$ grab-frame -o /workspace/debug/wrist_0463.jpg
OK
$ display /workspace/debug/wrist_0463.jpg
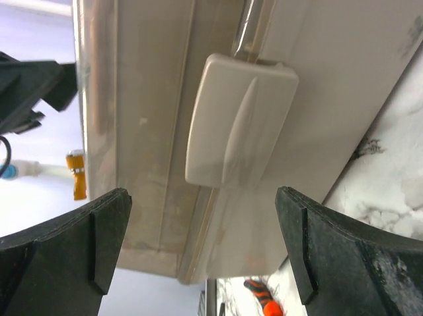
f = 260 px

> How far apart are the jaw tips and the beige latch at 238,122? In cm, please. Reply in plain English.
4.8 centimeters.
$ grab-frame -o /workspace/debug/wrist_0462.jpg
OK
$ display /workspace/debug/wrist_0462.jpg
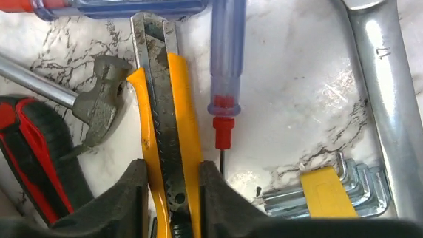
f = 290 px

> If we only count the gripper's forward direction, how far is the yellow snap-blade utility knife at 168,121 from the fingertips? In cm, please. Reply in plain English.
That'd be 1.2 centimeters.
